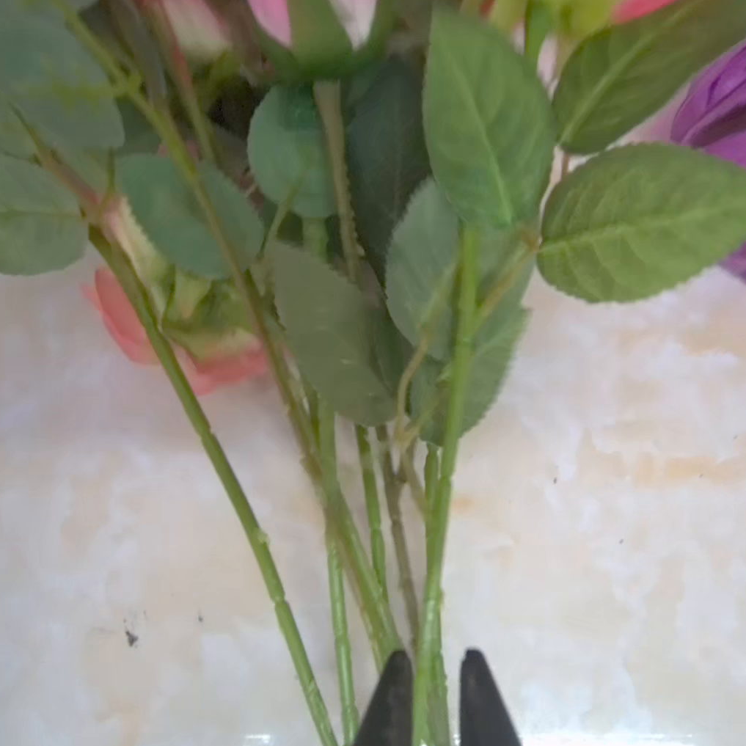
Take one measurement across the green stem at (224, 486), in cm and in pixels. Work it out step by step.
Physical size ≈ 17.2 cm
Endpoints: (120, 252), (334, 732)
Size in the image = √((334 − 120)² + (732 − 252)²) = 526 px
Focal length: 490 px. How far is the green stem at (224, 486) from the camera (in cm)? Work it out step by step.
Distance from the camera = focal length × physical size / size in the image = 490 × 17.2 / 526 = 16.0 cm
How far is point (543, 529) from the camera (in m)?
0.197
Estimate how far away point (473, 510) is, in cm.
19.5
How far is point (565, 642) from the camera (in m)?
0.194
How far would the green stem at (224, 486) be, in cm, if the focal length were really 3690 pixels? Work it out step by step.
Distance from the camera = focal length × physical size / size in the image = 3690 × 17.2 / 526 = 120.7 cm
